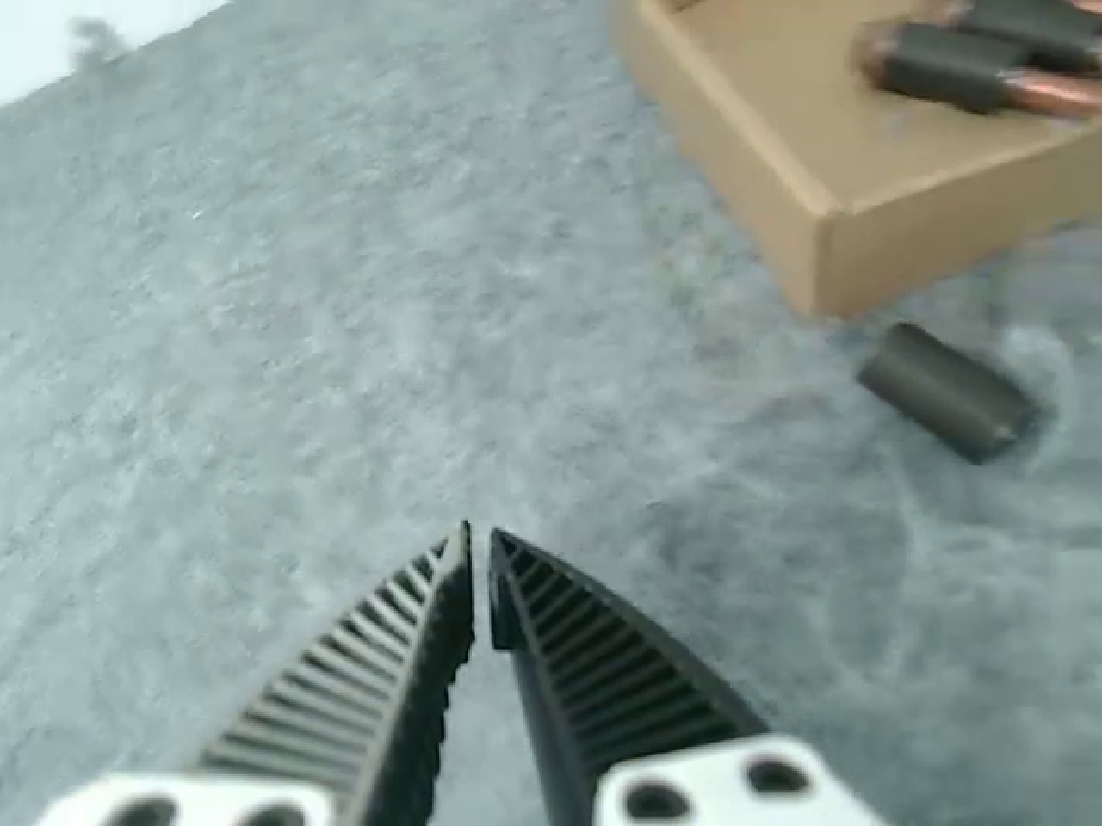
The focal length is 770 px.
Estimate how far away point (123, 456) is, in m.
0.23
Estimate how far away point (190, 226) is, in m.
0.26
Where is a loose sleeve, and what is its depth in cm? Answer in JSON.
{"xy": [947, 389], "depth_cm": 16.5}
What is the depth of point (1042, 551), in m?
0.15
